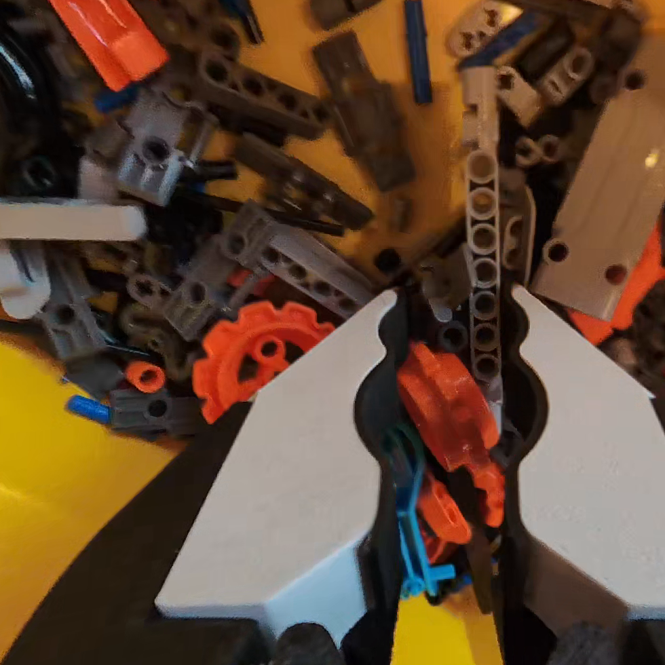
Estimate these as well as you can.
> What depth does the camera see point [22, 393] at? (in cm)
15.9 cm.
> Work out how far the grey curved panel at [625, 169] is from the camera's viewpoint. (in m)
0.126 m.
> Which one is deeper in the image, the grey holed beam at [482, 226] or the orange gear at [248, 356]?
The orange gear.
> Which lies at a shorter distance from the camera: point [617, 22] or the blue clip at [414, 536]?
Point [617, 22].
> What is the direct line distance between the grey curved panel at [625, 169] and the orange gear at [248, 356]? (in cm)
10.9 cm.
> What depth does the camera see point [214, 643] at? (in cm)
6.5 cm.
